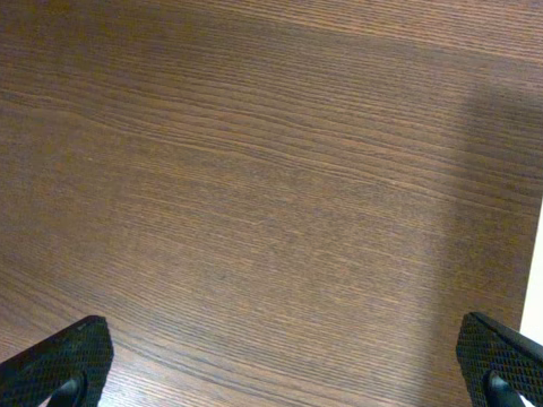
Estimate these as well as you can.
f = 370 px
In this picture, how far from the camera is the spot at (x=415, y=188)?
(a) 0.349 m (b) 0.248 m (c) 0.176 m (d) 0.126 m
b
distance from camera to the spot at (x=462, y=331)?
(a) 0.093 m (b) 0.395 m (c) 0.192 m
a
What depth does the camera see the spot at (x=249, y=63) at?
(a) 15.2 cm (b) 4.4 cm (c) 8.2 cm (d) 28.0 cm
d
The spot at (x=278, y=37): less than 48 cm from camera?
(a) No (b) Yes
b
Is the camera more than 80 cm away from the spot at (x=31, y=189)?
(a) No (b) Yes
a
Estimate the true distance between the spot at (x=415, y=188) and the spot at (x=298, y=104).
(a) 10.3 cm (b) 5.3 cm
a
